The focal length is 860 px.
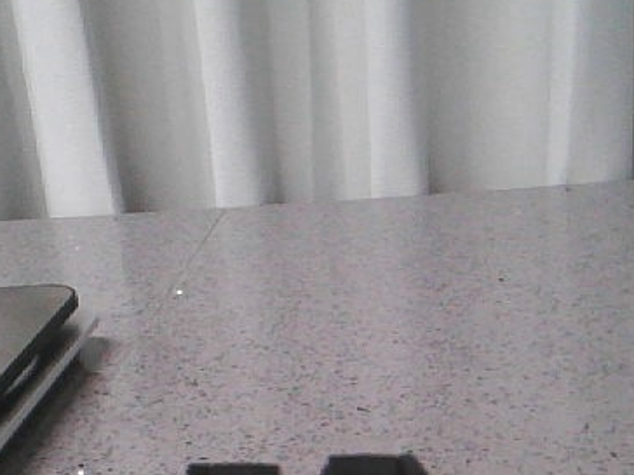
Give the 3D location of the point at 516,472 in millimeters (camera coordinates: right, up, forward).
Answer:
(73, -86, 313)

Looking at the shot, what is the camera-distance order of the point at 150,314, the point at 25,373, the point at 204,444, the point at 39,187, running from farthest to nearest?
the point at 39,187, the point at 150,314, the point at 25,373, the point at 204,444

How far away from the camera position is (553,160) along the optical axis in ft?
2.317

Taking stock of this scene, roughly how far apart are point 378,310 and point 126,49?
14.30 inches

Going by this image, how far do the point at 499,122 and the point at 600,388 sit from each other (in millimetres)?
373

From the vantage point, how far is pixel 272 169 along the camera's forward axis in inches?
28.73

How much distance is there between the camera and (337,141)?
0.721 metres

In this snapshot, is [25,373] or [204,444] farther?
[25,373]

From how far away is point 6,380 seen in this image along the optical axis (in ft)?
1.144

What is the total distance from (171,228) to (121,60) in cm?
15.2

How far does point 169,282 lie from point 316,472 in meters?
0.254

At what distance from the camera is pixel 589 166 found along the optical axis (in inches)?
27.64

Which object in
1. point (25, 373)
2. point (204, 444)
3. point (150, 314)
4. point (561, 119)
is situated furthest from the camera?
point (561, 119)

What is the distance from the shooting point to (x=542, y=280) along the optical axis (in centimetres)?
50.0

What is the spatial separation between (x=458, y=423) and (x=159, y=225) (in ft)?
1.305

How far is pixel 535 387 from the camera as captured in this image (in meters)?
0.376

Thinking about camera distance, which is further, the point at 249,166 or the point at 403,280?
the point at 249,166

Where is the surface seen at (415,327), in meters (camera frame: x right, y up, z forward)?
(0.051, -0.047, 0.447)

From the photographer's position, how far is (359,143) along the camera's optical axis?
71.7cm

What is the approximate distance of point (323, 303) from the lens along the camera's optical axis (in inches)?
19.30

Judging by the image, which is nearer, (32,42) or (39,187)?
(32,42)

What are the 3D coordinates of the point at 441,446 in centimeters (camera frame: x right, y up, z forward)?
(4.9, -8.2, 33.4)

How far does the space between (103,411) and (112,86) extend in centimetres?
39.9
